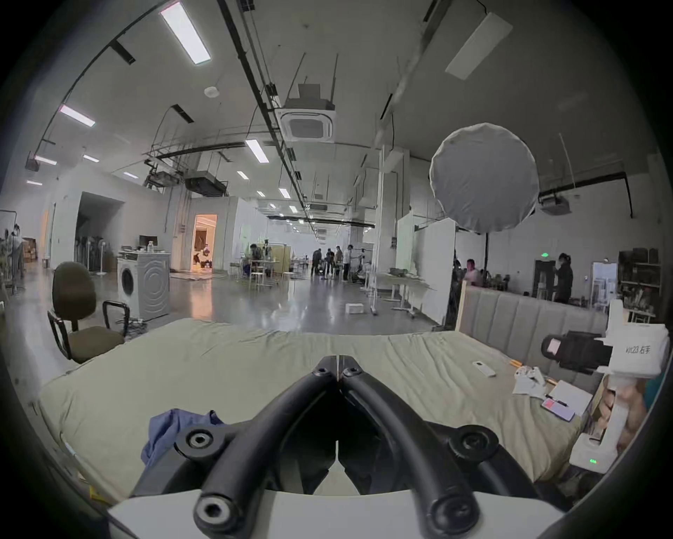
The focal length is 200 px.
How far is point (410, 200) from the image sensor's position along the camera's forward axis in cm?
649.4

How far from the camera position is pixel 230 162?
661.4cm

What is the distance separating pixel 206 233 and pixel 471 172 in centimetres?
810.2

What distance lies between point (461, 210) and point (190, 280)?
6.434m

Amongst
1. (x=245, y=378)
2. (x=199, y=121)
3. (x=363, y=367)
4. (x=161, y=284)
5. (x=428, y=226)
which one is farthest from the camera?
(x=199, y=121)

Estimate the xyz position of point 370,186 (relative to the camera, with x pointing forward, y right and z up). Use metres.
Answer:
(7.531, 1.358, 3.390)

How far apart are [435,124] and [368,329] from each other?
231.56 inches

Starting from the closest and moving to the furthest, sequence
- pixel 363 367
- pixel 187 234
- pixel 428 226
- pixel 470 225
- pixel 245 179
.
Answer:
pixel 363 367 → pixel 470 225 → pixel 428 226 → pixel 187 234 → pixel 245 179

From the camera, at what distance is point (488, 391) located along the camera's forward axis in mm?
547

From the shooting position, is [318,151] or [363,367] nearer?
[363,367]

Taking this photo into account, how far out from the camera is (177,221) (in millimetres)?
5730

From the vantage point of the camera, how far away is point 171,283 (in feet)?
13.767

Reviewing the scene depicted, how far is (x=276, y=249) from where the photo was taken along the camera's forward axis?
7229mm

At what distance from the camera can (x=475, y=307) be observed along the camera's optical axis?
1.144 meters

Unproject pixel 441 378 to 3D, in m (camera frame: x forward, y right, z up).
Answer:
(0.688, 0.442, -0.458)

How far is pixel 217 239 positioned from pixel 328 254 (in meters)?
4.356

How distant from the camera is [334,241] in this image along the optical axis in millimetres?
8240

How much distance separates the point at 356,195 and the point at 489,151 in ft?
25.749

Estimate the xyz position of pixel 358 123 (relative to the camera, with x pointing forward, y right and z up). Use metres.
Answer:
(5.056, 0.648, 4.502)

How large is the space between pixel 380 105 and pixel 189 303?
646.8 centimetres

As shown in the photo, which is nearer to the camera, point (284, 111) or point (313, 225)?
point (284, 111)

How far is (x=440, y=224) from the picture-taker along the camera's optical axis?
3.206 metres

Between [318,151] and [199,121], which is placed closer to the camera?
[199,121]
